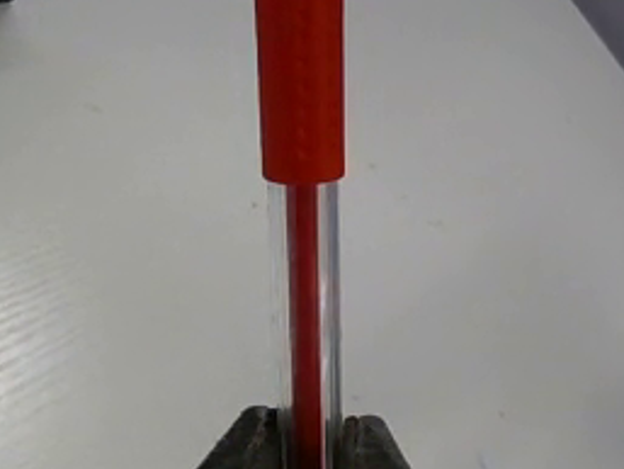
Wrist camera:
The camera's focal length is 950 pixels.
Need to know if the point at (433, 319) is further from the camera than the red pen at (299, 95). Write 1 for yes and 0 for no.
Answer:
1
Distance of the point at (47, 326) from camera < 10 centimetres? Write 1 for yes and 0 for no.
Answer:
0
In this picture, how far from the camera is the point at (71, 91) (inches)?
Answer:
The point at (71, 91) has a depth from the camera of 15.0 inches.
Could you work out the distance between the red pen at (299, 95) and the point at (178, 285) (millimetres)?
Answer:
As the crow flies, the red pen at (299, 95) to the point at (178, 285) is 255 millimetres.
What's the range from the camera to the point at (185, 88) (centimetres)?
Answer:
In camera coordinates, the point at (185, 88) has a depth of 41.9 centimetres.
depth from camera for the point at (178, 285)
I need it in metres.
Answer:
In camera coordinates, the point at (178, 285) has a depth of 0.358 metres.
